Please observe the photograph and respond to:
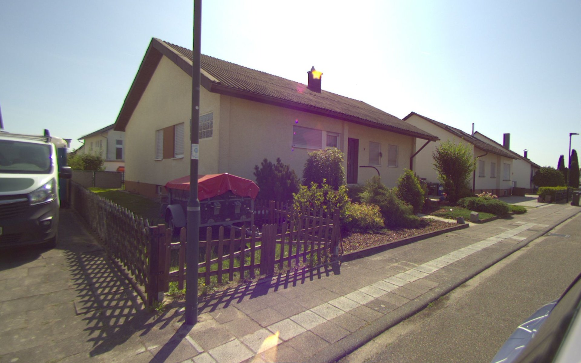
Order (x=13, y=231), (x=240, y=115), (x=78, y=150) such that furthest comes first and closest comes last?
(x=78, y=150), (x=240, y=115), (x=13, y=231)

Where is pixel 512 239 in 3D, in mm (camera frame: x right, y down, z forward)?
(5638, 1467, 7490)

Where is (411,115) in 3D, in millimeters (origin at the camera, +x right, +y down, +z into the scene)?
(11546, -5609, 27749)

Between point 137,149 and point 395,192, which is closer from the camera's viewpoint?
point 395,192

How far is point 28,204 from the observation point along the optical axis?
4662 mm

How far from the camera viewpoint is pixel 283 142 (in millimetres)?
10686

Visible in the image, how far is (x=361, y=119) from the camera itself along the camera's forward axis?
12410 millimetres

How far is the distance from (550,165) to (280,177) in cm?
4489

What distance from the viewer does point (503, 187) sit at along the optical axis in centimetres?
2892

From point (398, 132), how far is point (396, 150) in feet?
3.10

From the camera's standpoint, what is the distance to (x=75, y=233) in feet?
20.8

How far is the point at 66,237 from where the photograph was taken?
600 cm

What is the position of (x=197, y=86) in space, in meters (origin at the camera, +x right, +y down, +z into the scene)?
(-0.87, -0.86, 2.94)

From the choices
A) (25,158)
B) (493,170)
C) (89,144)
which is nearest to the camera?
(25,158)

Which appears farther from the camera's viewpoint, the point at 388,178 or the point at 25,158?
the point at 388,178

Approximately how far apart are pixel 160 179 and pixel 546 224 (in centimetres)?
1448

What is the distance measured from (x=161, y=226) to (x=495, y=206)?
12.5 meters

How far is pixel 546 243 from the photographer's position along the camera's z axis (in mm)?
7137

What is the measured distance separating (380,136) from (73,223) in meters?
13.4

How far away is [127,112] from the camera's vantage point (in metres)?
16.4

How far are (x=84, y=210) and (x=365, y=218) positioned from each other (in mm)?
8329

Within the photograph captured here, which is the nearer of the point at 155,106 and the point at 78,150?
the point at 155,106

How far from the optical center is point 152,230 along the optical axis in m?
6.56
